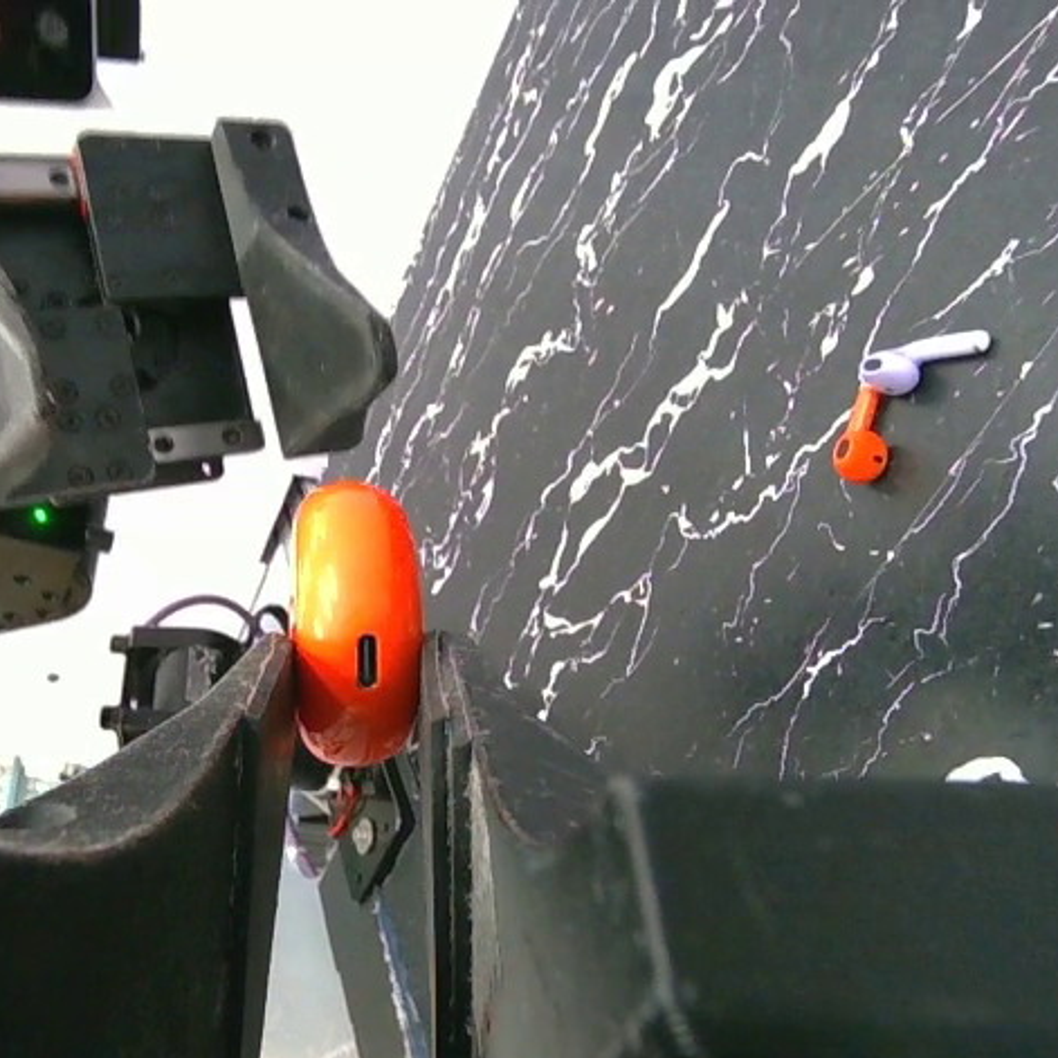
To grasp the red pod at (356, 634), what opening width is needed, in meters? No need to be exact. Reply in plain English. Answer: The red pod at (356, 634): about 0.02 m.
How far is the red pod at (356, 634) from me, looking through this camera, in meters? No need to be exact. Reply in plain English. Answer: 0.13 m or so.
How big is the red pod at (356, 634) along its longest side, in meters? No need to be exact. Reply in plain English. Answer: Maybe 0.05 m.
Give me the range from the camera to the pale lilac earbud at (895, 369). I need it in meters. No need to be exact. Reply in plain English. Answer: Roughly 0.25 m from the viewpoint.
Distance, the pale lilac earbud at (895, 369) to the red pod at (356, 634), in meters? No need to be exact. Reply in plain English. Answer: 0.20 m
